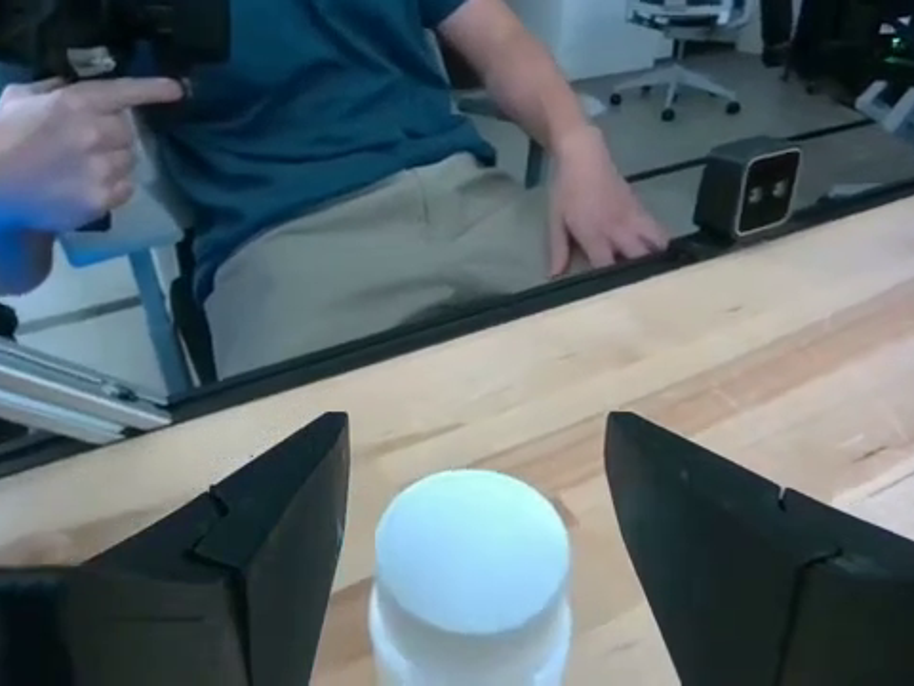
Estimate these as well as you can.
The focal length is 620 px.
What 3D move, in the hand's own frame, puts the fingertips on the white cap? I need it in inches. left: 0.1, down: 0.7, back: 0.1
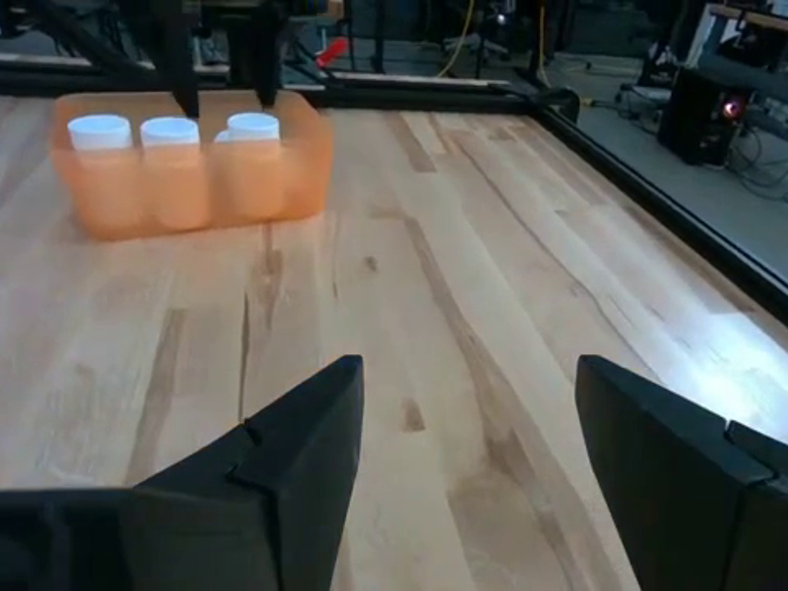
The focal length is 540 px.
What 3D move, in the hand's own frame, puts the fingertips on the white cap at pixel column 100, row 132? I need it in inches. left: 8.9, up: 1.3, forward: 10.4
